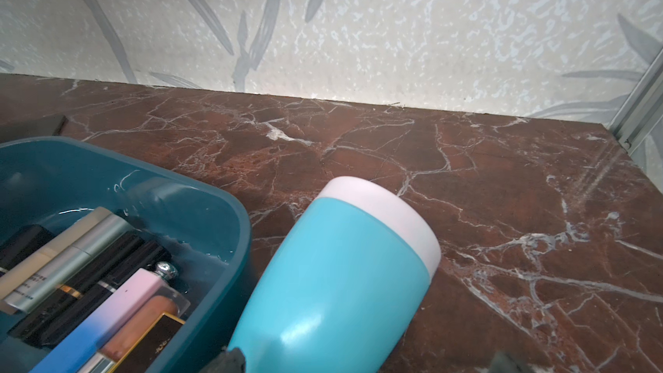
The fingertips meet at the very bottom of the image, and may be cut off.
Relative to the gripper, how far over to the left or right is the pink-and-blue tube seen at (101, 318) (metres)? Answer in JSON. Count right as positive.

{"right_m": -0.161}

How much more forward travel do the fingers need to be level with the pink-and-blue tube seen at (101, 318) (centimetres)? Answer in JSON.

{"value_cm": 5.2}

